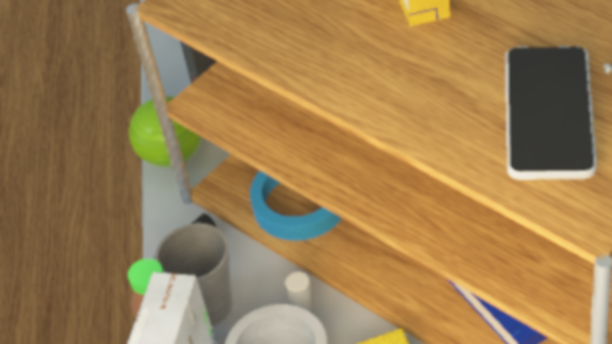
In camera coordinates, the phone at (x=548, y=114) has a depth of 1.1m.
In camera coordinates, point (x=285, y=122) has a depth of 1.3m.
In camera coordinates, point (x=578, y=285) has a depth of 1.1m.
